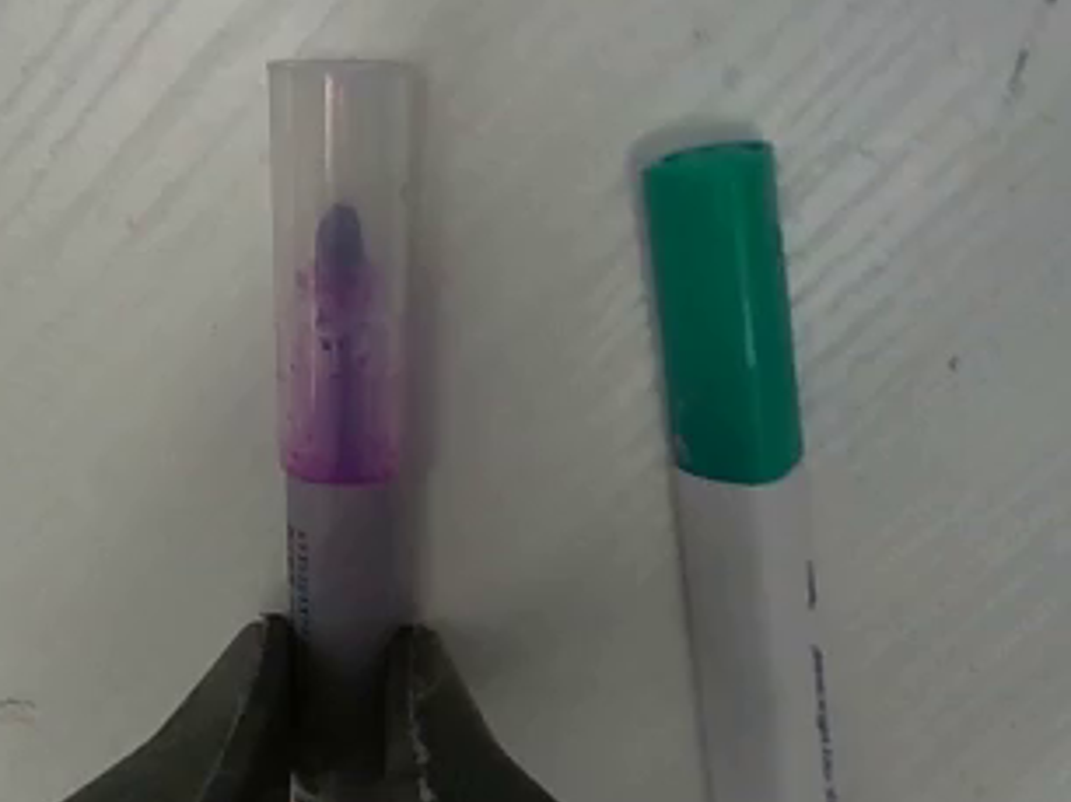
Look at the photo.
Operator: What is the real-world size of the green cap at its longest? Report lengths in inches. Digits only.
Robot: 1.2
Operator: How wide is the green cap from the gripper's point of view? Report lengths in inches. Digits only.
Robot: 0.5
